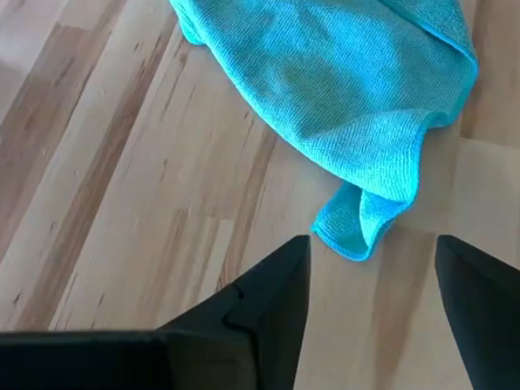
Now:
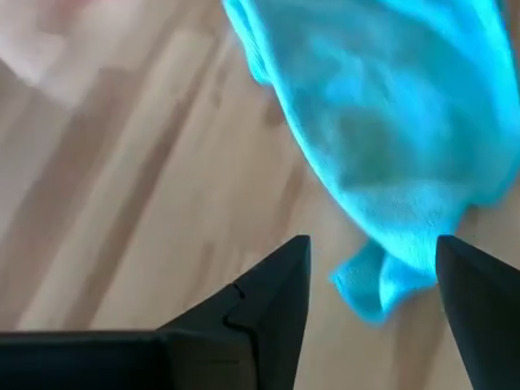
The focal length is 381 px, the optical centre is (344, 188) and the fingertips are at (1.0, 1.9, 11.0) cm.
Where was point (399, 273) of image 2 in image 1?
[377, 206]
